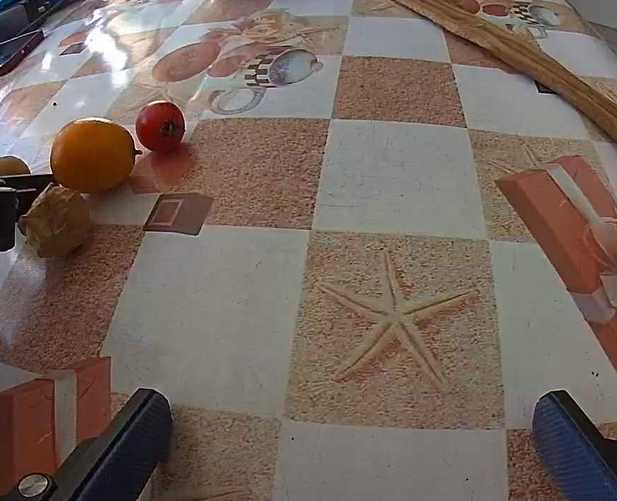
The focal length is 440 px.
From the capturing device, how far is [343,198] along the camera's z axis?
0.159 metres

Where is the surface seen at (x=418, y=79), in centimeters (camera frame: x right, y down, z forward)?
(5.6, -9.0, 20.9)

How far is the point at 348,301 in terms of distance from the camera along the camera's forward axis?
132mm

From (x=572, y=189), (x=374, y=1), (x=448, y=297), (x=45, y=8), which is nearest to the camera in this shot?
(x=448, y=297)

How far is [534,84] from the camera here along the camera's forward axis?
203mm

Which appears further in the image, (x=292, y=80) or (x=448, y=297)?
(x=292, y=80)

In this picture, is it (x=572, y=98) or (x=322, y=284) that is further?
(x=572, y=98)

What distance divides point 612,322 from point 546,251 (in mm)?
35

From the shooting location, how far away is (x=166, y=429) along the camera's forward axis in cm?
10.6

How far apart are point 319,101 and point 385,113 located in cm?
3.3

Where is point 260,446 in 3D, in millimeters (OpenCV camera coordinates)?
(-13, 52, 107)

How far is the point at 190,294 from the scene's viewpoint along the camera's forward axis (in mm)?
139

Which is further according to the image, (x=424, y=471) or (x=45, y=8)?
(x=45, y=8)

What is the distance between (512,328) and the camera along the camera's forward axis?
120mm

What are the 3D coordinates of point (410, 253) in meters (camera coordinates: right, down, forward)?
(0.033, 0.001, 0.141)

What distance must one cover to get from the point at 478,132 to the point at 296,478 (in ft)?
0.518

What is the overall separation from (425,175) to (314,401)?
97 millimetres

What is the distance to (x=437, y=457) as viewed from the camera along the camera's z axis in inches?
3.94

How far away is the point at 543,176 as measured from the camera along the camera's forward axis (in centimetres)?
15.9

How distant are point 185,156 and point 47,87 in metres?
0.168

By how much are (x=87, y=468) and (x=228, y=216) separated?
0.341ft

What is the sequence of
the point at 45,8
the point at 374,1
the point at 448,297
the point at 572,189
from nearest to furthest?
the point at 448,297
the point at 572,189
the point at 374,1
the point at 45,8

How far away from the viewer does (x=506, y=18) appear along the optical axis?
10.22 inches
